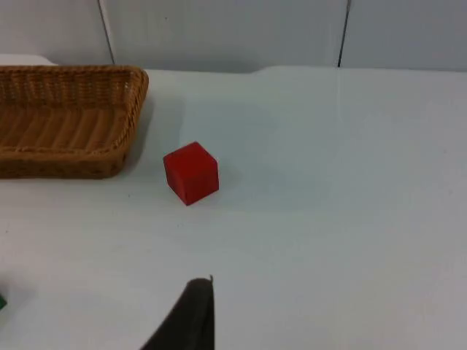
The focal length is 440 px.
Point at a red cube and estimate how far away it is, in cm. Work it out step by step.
Position in the image: (191, 173)
Edge pixels: (180, 148), (204, 197)
Apparent size = √((204 - 180)² + (197 - 148)²) = 55 px
True size ≈ 6.8 cm
Distance from the camera = focal length × true size / apparent size = 440 × 6.8 / 55 = 54.4 cm
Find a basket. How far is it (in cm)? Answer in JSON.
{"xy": [69, 156], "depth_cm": 52.6}
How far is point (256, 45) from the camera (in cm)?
74.3
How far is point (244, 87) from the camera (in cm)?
72.5
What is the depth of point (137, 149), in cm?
62.5
